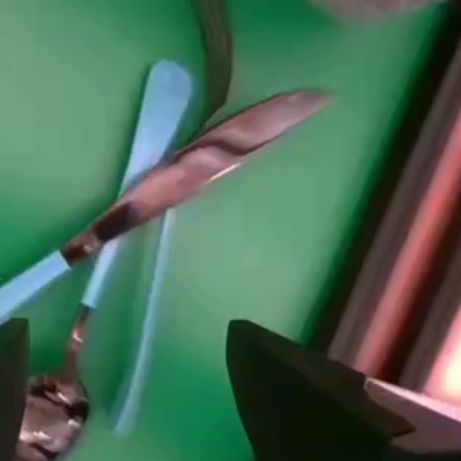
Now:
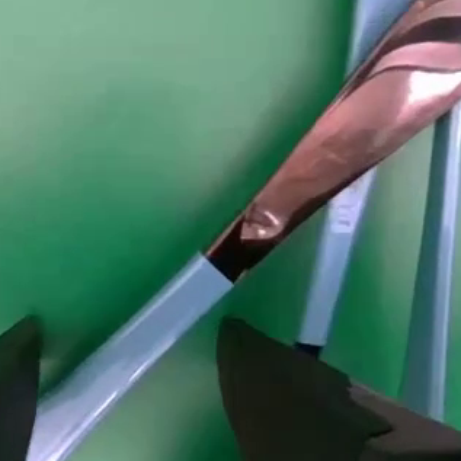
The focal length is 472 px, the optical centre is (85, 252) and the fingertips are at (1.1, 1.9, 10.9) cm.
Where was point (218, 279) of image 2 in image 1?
[62, 264]
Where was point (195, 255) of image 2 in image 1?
[51, 250]
